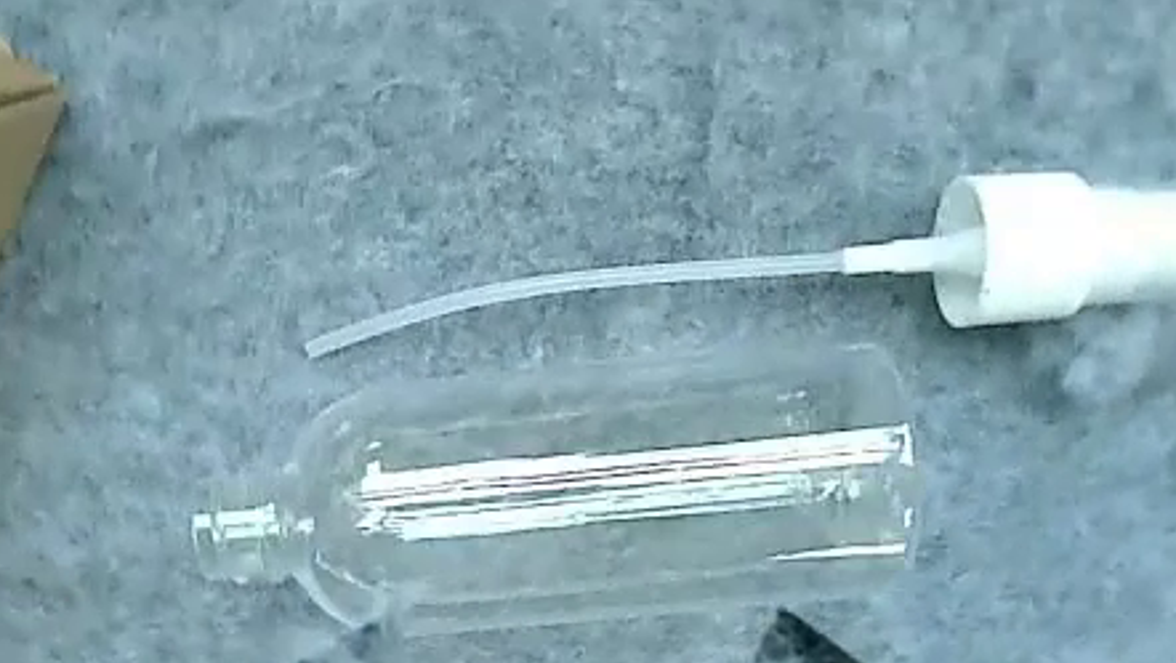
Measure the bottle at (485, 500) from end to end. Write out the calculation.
True span ≈ 13.0 cm
Opposite edges: (192, 527), (915, 463)
Span in pixels = √((915 - 192)² + (527 - 463)²) = 726 px
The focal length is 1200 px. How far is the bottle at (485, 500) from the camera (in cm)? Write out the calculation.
Distance = focal length × true span / span in pixels = 1200 × 13.0 / 726 = 21.5 cm
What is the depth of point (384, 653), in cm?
12.4
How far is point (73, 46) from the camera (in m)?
0.192
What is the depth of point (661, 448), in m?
0.211
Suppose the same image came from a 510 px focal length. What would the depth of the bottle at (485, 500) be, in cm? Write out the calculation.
Distance = focal length × true span / span in pixels = 510 × 13.0 / 726 = 9.1 cm
